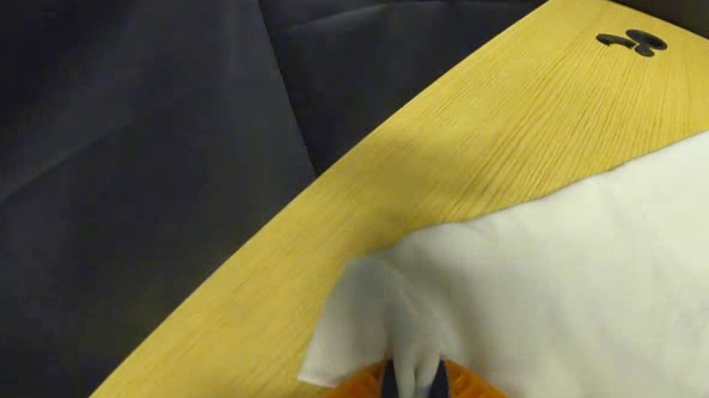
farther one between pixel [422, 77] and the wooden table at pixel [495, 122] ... pixel [422, 77]
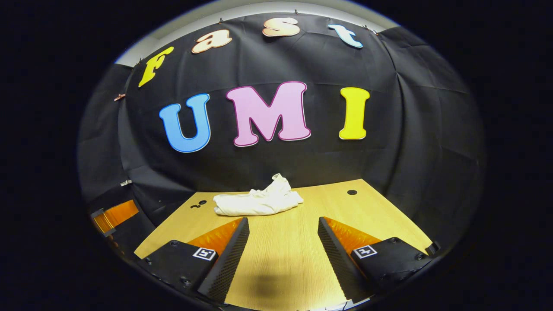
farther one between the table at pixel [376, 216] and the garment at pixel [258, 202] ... the garment
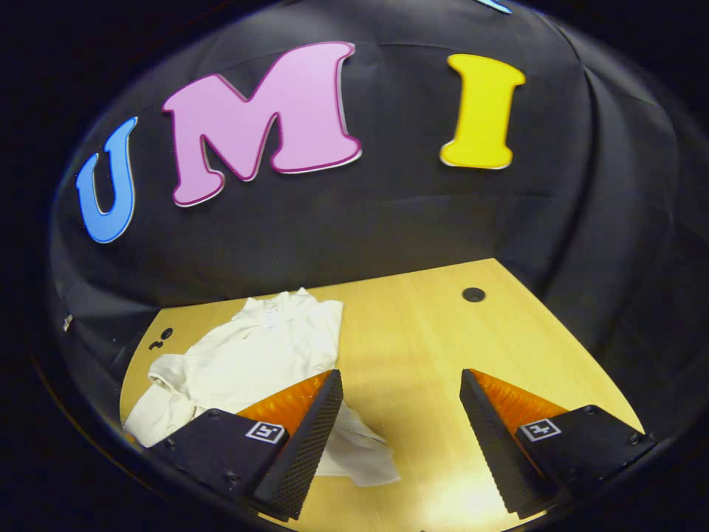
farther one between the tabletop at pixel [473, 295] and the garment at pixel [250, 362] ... the tabletop
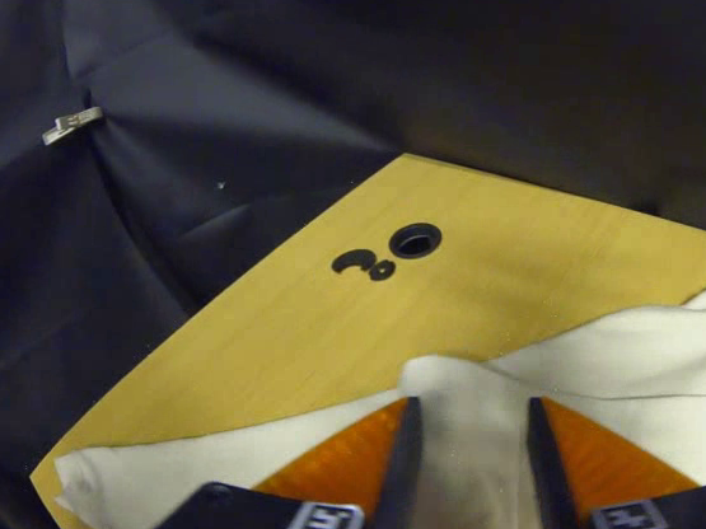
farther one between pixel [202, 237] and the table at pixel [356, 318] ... pixel [202, 237]
